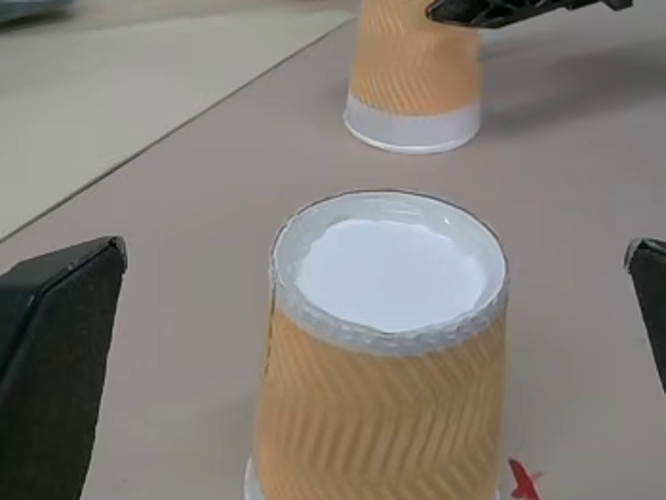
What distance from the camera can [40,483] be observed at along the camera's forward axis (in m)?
0.073

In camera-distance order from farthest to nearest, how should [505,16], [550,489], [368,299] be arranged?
1. [505,16]
2. [550,489]
3. [368,299]

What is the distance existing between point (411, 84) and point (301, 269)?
213mm

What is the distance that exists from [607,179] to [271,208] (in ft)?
0.495

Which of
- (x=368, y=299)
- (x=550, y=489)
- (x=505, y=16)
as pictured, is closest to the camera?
(x=368, y=299)

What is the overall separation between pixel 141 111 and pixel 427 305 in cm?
27.9

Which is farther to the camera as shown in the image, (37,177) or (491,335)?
(37,177)

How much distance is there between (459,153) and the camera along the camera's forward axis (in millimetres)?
358

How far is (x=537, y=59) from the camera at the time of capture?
0.448 m

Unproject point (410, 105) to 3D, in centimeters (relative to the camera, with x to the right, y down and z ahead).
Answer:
(3.7, -7.0, 36.1)

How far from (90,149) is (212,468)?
0.659ft

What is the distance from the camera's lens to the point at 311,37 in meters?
0.479

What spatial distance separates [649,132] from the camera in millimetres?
374

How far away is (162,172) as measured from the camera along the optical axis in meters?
0.347

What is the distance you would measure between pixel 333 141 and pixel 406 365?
0.739 ft

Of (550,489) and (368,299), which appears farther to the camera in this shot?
(550,489)

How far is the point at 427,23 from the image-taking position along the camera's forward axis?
341 millimetres

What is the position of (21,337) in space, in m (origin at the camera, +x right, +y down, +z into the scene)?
(-0.029, 0.008, 0.071)

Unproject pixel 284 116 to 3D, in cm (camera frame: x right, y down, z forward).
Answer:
(-2.5, -6.9, 38.8)

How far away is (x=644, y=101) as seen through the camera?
40.1 cm

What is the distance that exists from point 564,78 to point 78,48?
29.4 centimetres

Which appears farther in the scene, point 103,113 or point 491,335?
point 103,113

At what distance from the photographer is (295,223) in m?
0.173
